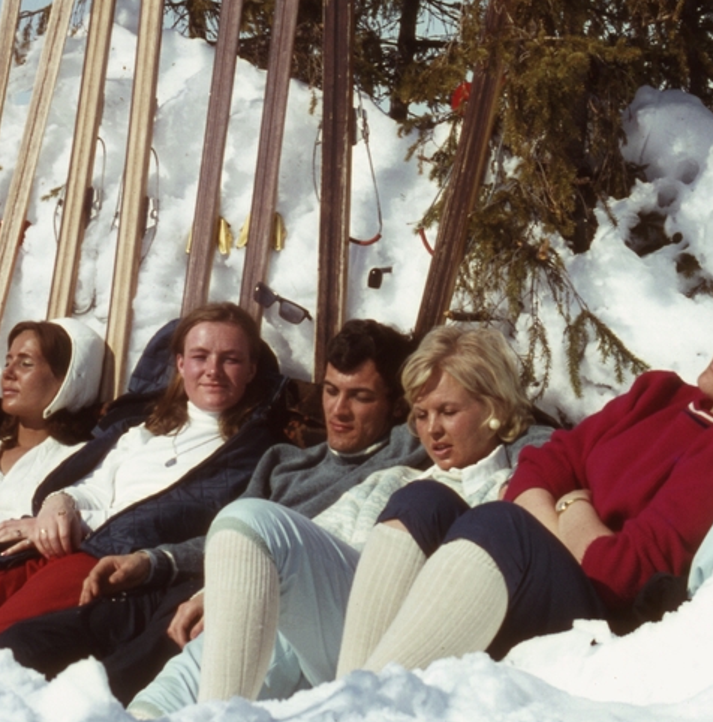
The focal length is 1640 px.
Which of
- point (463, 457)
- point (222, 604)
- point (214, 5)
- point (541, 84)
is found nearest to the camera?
point (222, 604)

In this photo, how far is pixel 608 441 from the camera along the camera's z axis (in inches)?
132

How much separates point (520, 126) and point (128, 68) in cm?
164

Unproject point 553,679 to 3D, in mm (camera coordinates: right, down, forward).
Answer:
(309, 505, 2682)

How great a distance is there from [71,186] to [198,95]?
0.58 meters

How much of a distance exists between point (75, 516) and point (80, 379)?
750 mm

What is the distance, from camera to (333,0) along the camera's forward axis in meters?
4.45

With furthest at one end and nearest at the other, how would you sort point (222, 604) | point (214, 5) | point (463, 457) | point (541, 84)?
1. point (214, 5)
2. point (541, 84)
3. point (463, 457)
4. point (222, 604)

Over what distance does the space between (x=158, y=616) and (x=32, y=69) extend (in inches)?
101

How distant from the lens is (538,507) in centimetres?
319

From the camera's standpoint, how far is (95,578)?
3.28 meters

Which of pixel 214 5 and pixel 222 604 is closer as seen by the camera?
pixel 222 604

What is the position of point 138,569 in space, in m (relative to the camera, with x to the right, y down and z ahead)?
(-0.44, 0.42, 3.32)

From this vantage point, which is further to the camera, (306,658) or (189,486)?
(189,486)

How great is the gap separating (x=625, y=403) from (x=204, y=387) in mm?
970

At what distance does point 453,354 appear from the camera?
349 cm

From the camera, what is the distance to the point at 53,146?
17.2 feet

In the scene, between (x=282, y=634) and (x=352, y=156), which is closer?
(x=282, y=634)

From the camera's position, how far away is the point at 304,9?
17.7ft

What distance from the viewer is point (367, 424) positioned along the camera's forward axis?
362cm

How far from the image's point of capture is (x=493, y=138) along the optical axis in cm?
445

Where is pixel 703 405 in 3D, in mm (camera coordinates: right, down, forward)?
(665, 83, 3274)

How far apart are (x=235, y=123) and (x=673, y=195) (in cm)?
139
